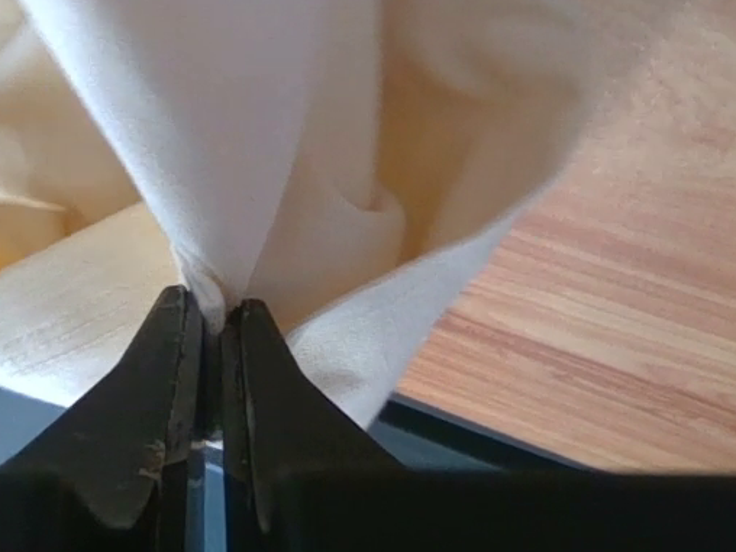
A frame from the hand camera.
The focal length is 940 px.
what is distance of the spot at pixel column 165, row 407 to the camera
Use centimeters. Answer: 9.5 centimeters
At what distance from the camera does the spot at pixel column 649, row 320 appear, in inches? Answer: 10.4 inches
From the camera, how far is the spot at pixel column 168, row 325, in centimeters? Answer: 12.2 centimeters
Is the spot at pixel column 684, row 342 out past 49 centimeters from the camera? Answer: no
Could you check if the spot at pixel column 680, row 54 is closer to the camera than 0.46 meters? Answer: yes
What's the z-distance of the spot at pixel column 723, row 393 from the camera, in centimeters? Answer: 28.2 centimeters
